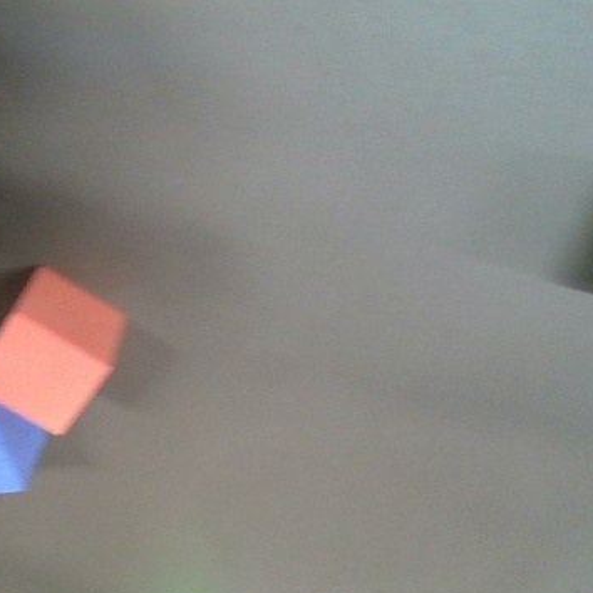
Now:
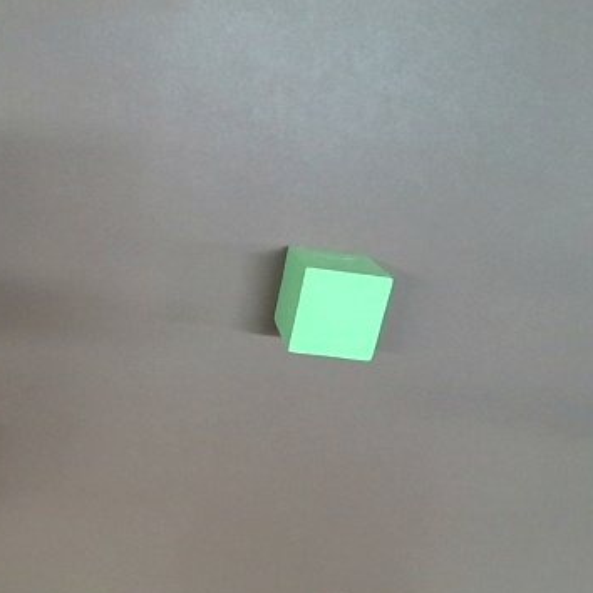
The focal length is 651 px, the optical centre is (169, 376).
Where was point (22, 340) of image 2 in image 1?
[255, 256]
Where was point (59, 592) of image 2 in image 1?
[217, 550]
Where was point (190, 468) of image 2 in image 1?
[417, 441]
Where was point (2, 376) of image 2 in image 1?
[217, 296]
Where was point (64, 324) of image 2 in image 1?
[315, 242]
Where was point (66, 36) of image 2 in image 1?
out of view
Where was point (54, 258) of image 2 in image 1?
[327, 152]
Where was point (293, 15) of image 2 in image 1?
out of view
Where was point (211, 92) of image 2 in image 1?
out of view
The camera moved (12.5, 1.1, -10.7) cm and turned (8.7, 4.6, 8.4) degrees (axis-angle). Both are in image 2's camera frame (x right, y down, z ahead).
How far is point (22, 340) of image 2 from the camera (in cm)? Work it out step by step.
Same point in image 1: (255, 256)
Lens distortion: small
With the camera's turn undone = (255, 256) rotated by (-8.7, -4.6, -8.4) degrees = (191, 349)
Parallax in x = 191 − 22 = 169 px
Pixels from centre = 191 − 169 = 22 px
Depth = (focal length × move right − pixels from centre × move ahead) ÷ parallax = (651 × 12.5 − 22 × (-10.7)) ÷ 169 = (8137.5 − (-235.4)) ÷ 169 = 8372.9 ÷ 169 = 49.5 cm
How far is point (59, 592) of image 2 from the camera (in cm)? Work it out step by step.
Same point in image 1: (217, 550)
Lens distortion: small
With the camera's turn undone = (217, 550) rotated by (-8.7, -4.6, -8.4) degrees = (199, 654)
Parallax in x = 199 − 59 = 140 px
Pixels from centre = 199 − 169 = 30 px
Depth = (focal length × move right − pixels from centre × move ahead) ÷ parallax = (651 × 12.5 − 30 × (-10.7)) ÷ 140 = (8137.5 − (-321)) ÷ 140 = 8458.5 ÷ 140 = 60.4 cm
